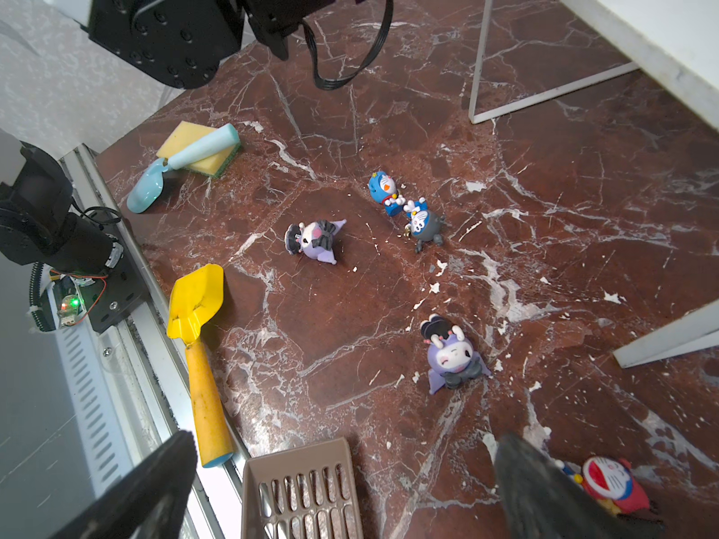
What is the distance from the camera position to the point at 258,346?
30.3 centimetres

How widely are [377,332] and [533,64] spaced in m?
0.396

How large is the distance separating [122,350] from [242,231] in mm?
183

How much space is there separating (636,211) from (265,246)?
37.7cm

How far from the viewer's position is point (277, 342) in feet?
0.989

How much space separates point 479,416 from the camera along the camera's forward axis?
9.66 inches

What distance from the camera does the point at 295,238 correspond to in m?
0.327

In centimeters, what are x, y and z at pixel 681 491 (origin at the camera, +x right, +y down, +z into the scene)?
(20.8, 13.5, 21.0)

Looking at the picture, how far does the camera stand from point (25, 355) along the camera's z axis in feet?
1.130

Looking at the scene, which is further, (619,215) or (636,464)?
(619,215)

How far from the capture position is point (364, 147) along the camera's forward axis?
0.404m

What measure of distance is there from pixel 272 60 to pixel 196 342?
500mm

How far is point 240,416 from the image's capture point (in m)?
0.275

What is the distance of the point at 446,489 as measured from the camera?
8.96 inches

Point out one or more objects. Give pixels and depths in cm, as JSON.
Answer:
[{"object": "light-blue scoop", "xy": [196, 149], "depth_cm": 40.8}]

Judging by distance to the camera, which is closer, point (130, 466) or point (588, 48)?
point (130, 466)

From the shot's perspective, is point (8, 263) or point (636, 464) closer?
point (636, 464)

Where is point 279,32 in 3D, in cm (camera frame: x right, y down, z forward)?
(-5.3, -14.5, 19.6)
